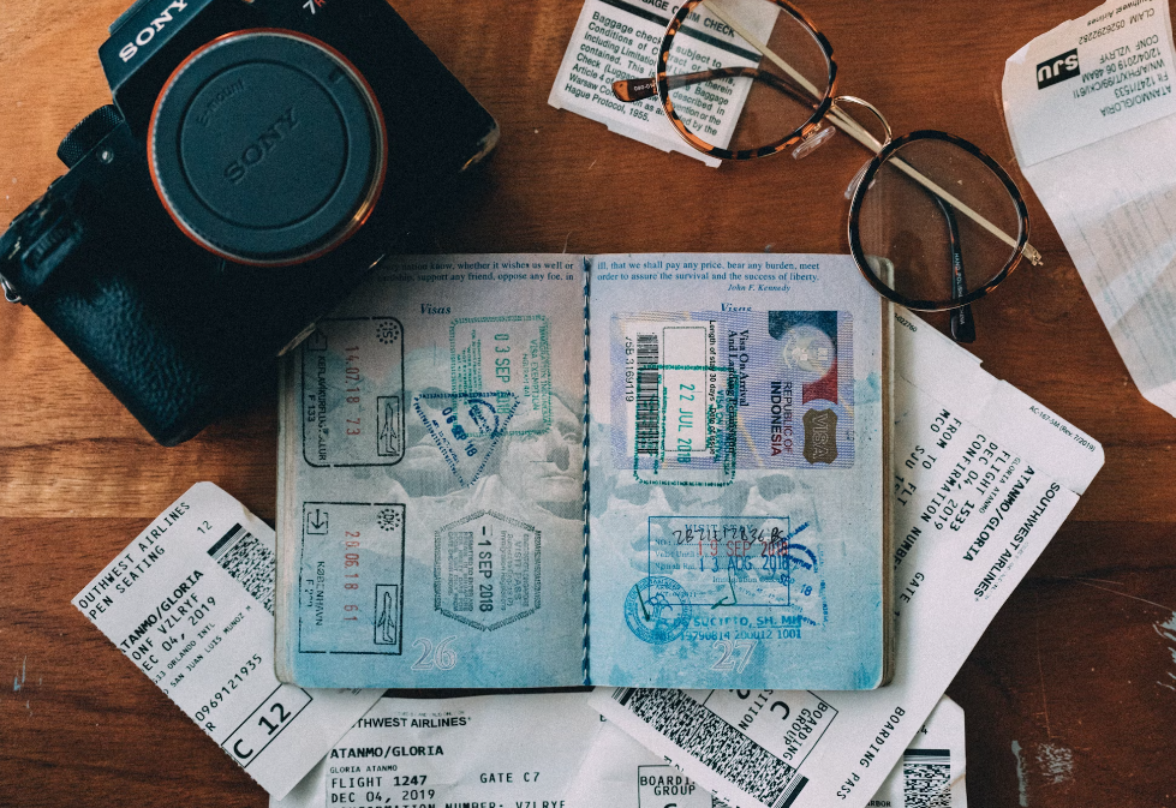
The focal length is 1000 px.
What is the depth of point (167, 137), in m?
0.241
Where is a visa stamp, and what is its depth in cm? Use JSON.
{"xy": [732, 393], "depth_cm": 29.6}
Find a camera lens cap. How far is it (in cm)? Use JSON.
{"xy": [268, 147], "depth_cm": 24.2}
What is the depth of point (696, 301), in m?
0.295
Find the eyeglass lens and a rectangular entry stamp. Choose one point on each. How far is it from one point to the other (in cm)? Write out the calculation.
Eyeglass lens: at (936, 222), depth ≈ 30.0 cm
Rectangular entry stamp: at (744, 572), depth ≈ 29.5 cm
Offset across the image ≈ 11.9 cm
Depth offset = 30.0 - 29.5 = 0.5 cm
Total distance = √(offset across the image² + depth offset²) = √(11.9² + 0.5²) = 11.9 cm
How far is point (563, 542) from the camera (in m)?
0.294
